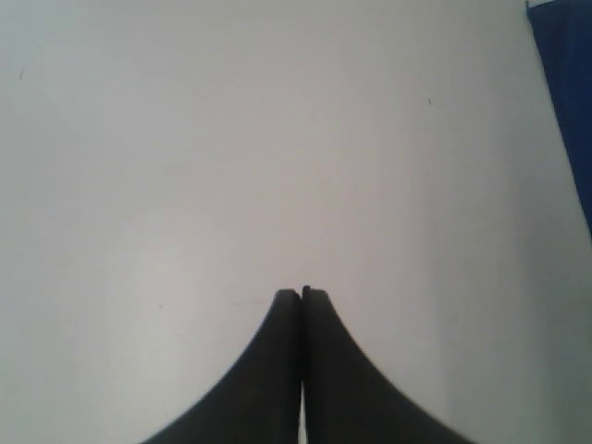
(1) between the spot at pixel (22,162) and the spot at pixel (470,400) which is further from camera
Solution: the spot at pixel (22,162)
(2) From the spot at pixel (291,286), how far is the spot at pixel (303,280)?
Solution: 11mm
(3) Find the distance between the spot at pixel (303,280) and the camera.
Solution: 363mm
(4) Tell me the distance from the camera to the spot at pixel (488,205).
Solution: 375mm
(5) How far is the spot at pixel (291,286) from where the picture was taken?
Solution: 362mm
